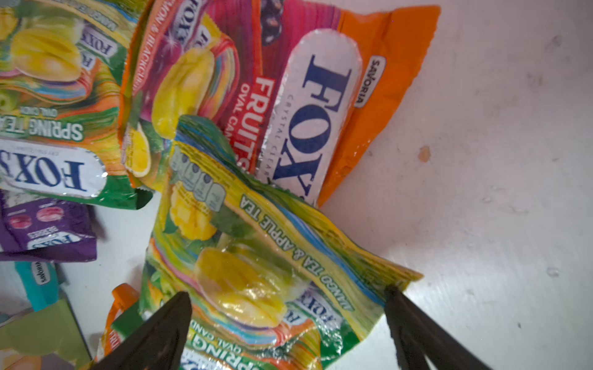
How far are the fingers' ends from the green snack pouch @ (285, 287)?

Roughly 0.8 centimetres

